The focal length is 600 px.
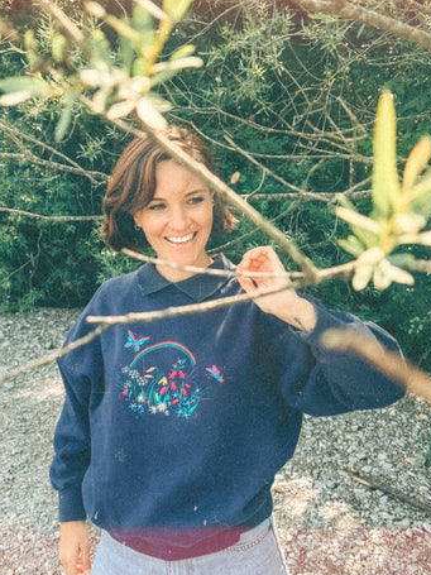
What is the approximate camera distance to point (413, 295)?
12.8 ft

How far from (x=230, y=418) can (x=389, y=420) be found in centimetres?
298

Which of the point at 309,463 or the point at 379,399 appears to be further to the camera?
the point at 309,463

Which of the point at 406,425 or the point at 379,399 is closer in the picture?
the point at 379,399

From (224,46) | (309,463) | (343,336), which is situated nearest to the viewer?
(343,336)

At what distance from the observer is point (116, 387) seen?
147cm

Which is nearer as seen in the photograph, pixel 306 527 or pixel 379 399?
pixel 379 399

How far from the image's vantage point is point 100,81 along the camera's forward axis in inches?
15.8

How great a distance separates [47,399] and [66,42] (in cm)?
426

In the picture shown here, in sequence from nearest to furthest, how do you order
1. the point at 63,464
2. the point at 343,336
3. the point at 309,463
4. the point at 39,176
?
the point at 343,336 < the point at 63,464 < the point at 309,463 < the point at 39,176

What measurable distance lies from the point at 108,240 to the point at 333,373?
2.80 feet

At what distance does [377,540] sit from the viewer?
10.0 feet

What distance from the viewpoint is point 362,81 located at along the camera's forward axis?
3.43 meters

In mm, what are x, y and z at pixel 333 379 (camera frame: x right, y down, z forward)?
(225, 176, 1180)

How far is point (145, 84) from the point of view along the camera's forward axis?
41 centimetres

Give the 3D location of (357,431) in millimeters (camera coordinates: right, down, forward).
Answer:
(913, 927, 4010)

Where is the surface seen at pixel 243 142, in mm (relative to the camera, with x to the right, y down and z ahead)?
(192, -1004, 4099)

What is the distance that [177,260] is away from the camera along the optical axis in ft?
4.79

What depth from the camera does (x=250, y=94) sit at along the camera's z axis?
9.08ft

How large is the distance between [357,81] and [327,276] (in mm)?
3201

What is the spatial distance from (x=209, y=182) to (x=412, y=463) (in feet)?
11.7

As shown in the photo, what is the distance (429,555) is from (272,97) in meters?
2.82

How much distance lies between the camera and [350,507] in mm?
3294
